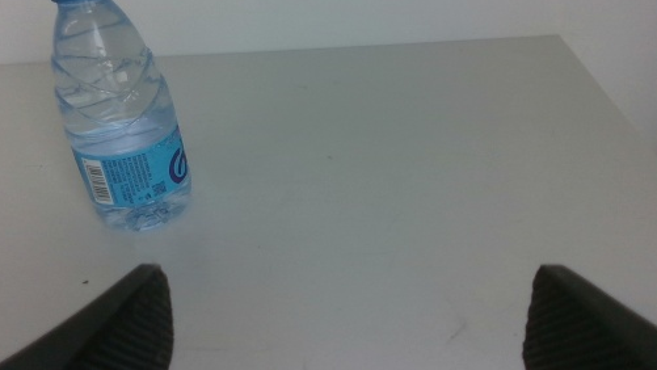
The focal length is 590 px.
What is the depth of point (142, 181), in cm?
36.5
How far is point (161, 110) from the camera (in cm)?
36.3
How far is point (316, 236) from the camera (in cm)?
36.9
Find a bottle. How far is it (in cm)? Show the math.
Position in the image: (112, 88)
Edges: (60, 108), (164, 80)
Span in pixels = sqrt((164 - 60)**2 + (108 - 80)**2) = 108 px
Real span ~ 6.1 cm
Depth = focal length * real span / span in pixels = 590 * 6.1 / 108 = 33.3 cm
